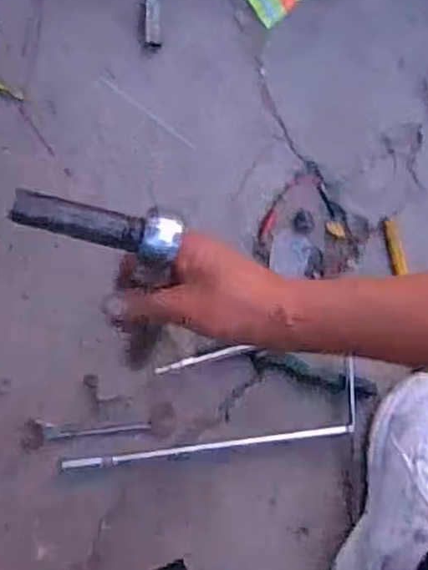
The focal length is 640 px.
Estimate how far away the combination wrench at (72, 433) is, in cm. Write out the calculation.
Opposite edges: (23, 435), (171, 418)
True size across the view ~ 14.4 cm
Apparent size = sqrt((171 - 23)**2 + (435 - 418)**2) = 149 px
Depth = focal length * true size / apparent size = 640 * 14.4 / 149 = 61.9 cm
